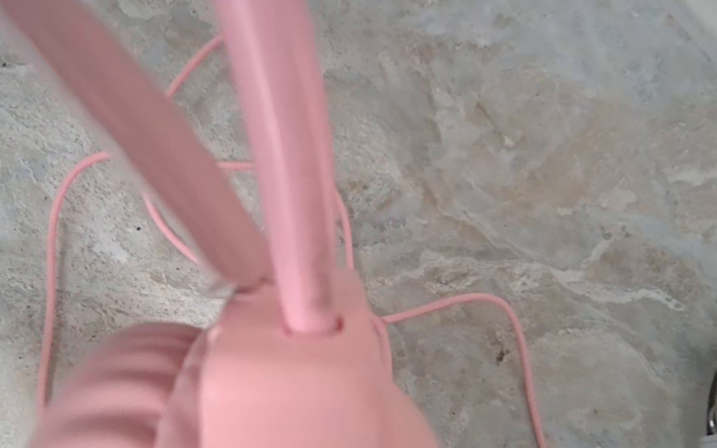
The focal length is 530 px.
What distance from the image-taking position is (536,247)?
0.347 meters

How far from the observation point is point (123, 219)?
278mm

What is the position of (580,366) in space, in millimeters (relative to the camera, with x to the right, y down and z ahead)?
(132, 83, 329)

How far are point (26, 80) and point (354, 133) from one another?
0.603ft

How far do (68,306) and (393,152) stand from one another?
20.2 cm

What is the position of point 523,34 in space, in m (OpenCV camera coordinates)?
(0.105, -0.111, 0.399)

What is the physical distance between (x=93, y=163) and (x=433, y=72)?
213 millimetres

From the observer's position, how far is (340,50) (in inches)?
13.88

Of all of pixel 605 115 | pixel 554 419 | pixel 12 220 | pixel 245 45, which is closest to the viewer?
pixel 245 45

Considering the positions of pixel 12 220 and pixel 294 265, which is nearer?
pixel 294 265

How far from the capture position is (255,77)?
0.159 feet

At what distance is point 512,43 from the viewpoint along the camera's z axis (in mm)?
394

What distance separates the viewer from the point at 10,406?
0.231 m

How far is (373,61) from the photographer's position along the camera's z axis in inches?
14.07

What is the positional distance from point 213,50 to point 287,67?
0.301m

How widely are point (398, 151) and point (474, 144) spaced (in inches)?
2.04

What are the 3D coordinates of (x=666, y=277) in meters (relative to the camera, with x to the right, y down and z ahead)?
(0.196, 0.037, 0.369)

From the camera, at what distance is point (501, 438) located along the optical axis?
299 mm

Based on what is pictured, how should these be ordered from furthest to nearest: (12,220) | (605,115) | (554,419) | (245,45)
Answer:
(605,115)
(554,419)
(12,220)
(245,45)

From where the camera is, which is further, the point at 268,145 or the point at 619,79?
the point at 619,79

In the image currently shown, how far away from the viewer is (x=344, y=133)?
0.334m

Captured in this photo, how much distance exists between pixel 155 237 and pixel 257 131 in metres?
0.253

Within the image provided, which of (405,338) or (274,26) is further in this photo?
(405,338)
